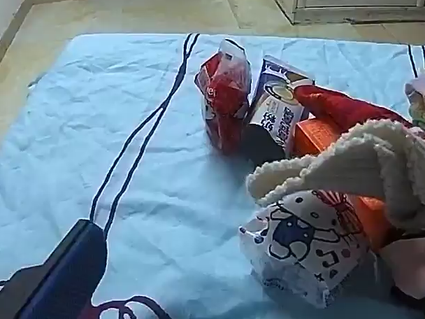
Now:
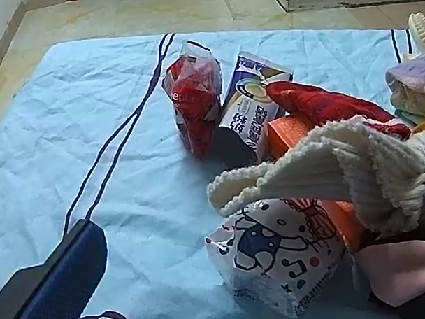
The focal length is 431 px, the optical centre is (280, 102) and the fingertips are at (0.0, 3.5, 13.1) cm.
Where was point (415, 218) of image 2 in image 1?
out of view
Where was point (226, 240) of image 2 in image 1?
[261, 230]
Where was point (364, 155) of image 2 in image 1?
[399, 154]
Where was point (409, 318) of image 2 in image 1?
out of view
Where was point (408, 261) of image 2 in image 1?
out of view
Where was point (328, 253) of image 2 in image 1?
[357, 247]
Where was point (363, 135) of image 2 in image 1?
[401, 134]
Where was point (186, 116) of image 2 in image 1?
[219, 111]
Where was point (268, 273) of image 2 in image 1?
[302, 263]
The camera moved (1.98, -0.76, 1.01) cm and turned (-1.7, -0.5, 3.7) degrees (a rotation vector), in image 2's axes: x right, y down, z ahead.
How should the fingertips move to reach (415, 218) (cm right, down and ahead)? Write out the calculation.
In image 1: out of view, so can't triangulate
Estimated depth ≈ 16.9 cm
Right of the camera ≈ 5.6 cm
Down from the camera ≈ 4.8 cm
Offset = (right, down, depth) − fingertips = (5.6, 4.8, 16.9) − (0.0, 3.5, 13.1) = (5.6, 1.3, 3.8) cm
Between the fingers? no
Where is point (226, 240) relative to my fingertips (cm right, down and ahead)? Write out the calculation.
In image 1: (261, 230)
Lens distortion: small
Corrected for the turn = (261, 230) rotated by (1.7, 0.5, -3.7) degrees = (273, 217)
Disparity in x = 273 − 226 = 47 px
Pixels from centre = 273 − 280 = -7 px
Depth = (focal length × move right − pixels from centre × move ahead) ÷ disparity = (431 × 1.98 − (-7) × 1.01) ÷ 47 = (853.38 − (-7.07)) ÷ 47 = 860.45 ÷ 47 = 18.3 cm
Right of the camera ≈ -2.4 cm
Down from the camera ≈ 6.1 cm
Offset = (right, down, depth) − fingertips = (-2.4, 6.1, 18.3) − (0.0, 3.5, 13.1) = (-2.4, 2.6, 5.2) cm
Between the fingers? no
